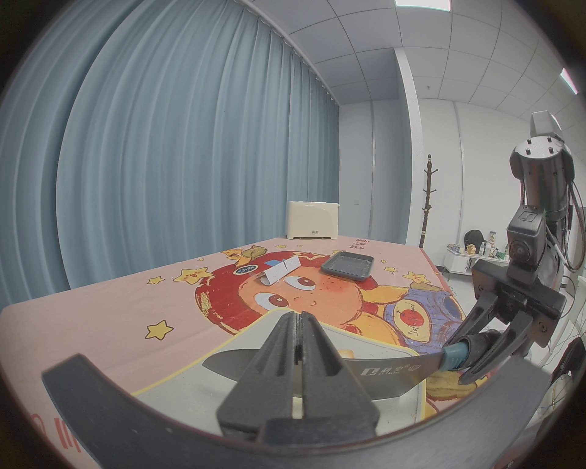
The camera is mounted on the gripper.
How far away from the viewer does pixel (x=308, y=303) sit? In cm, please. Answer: Its depth is about 23.7cm.
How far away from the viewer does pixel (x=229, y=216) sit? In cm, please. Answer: Its depth is about 105.2cm.
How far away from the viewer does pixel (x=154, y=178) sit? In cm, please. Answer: Its depth is about 60.6cm.
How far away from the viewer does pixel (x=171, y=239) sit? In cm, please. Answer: Its depth is about 72.9cm.
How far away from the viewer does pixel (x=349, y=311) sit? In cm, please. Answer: Its depth is about 21.3cm.
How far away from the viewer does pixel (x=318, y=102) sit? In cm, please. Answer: Its depth is about 183.4cm.
